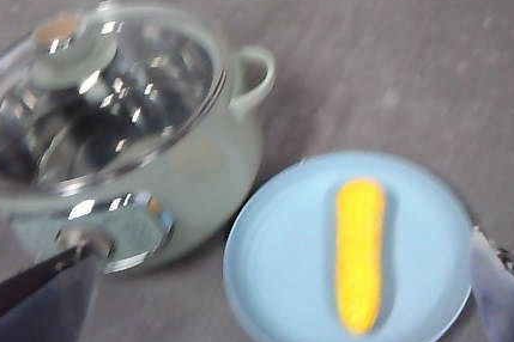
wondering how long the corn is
12.8 cm
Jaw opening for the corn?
3.3 cm
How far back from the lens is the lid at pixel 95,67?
43.5 cm
